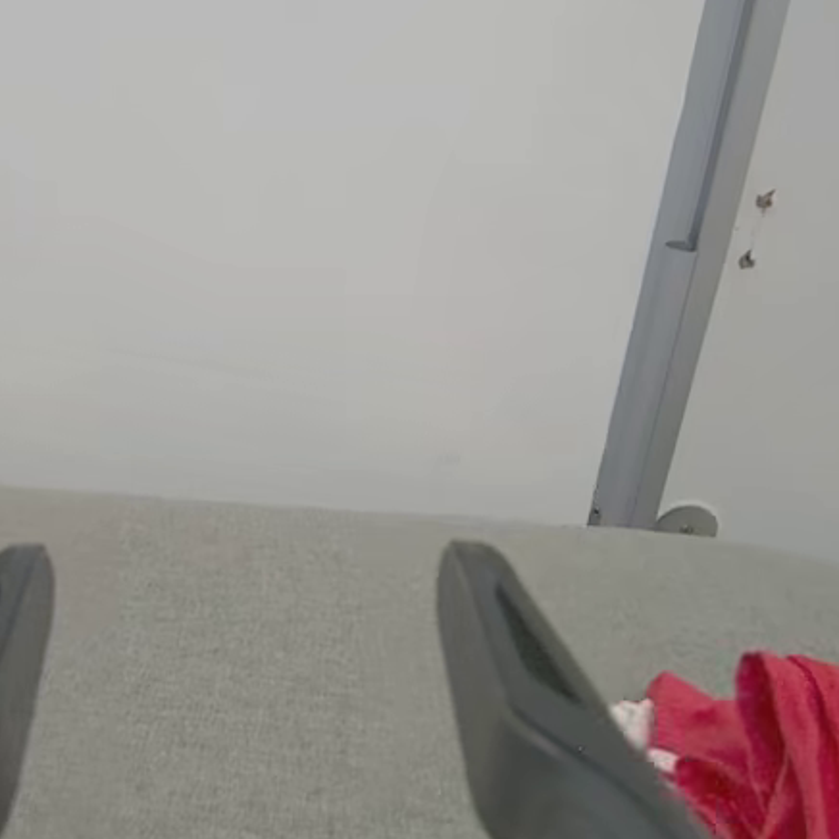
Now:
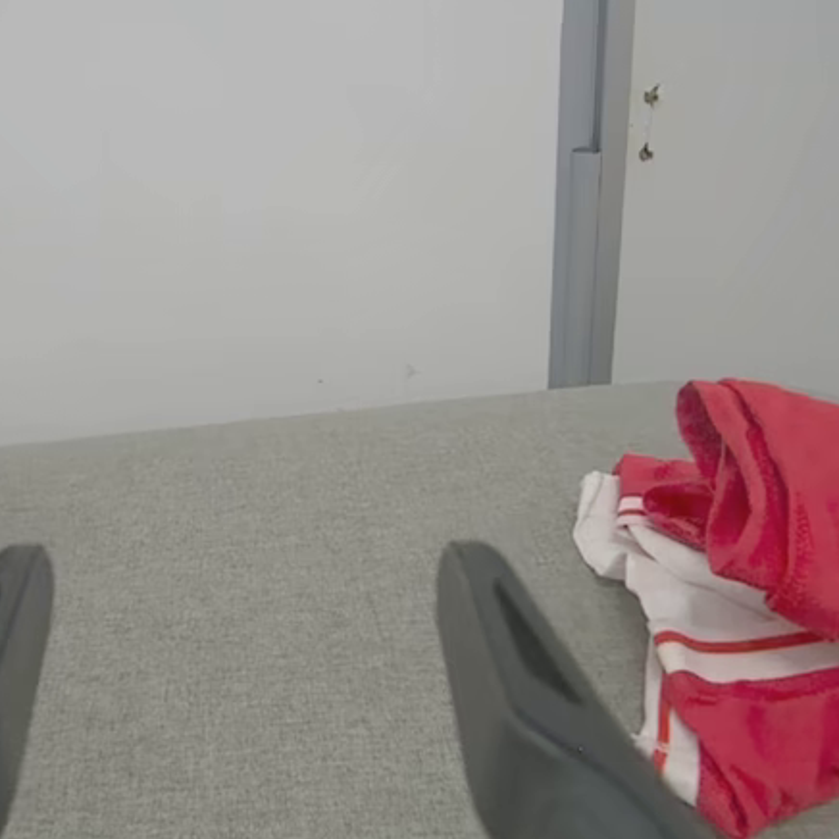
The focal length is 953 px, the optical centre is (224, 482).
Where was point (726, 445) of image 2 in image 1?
[791, 757]
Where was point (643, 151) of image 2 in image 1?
[744, 258]
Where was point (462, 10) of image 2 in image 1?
[567, 85]
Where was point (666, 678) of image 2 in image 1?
out of view
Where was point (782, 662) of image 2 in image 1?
out of view
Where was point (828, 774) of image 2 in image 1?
out of view
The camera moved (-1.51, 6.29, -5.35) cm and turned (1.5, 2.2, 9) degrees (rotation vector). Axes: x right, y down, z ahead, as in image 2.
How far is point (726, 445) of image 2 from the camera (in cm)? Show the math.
Match in image 1: (791, 757)
Lens distortion: small
With the camera's turn undone = (791, 757) rotated by (-1.5, -2.2, -9) degrees = (783, 689)
Parallax in y = 689 − 445 = 244 px
Pixels from centre = 689 − 482 = 207 px
Depth = (focal length × move down − pixels from centre × move ahead) ÷ parallax = (953 × 6.29 − 207 × (-5.35)) ÷ 244 = (5994.37 − (-1107.45)) ÷ 244 = 7101.82 ÷ 244 = 29.1 cm
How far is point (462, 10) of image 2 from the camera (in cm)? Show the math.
Match in image 1: (567, 85)
Lens distortion: small
With the camera's turn undone = (567, 85) rotated by (-1.5, -2.2, -9) degrees = (460, 74)
Parallax in y = 74 − 10 = 64 px
Pixels from centre = 74 − 482 = -408 px
Depth = (focal length × move down − pixels from centre × move ahead) ÷ parallax = (953 × 6.29 − (-408) × (-5.35)) ÷ 64 = (5994.37 − 2182.8) ÷ 64 = 3811.57 ÷ 64 = 59.6 cm
